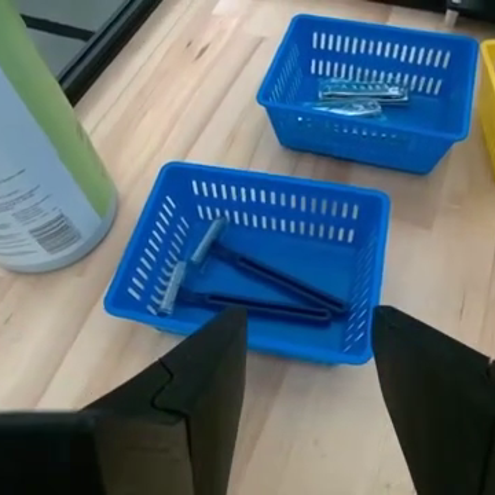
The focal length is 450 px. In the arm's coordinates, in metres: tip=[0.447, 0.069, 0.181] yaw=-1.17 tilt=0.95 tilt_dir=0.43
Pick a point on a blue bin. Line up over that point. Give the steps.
Blue bin: pixel (330, 47)
Where the gripper would land: (303, 460)
Offset right in the picture ≈ 0.036 m
Offset up in the picture ≈ 0.319 m
Picture right, in the arm's axes = (cos(yaw), sin(yaw)) = (cos(-1.17), sin(-1.17)) = (0.390, -0.921)
Picture up, in the arm's axes = (-sin(yaw), cos(yaw)) = (0.921, 0.390)
Move = offset right × picture right + offset up × picture up = 0.036 × (0.390, -0.921) + 0.319 × (0.921, 0.390) = (0.308, 0.091) m
Goal = tip + move = (0.447, 0.069) + (0.308, 0.091) = (0.755, 0.160) m
Length of the move = √(0.308² + 0.091²) = 0.321 m
Already lined up (within 0.02 m)? 0.321 ≥ 0.02, so no
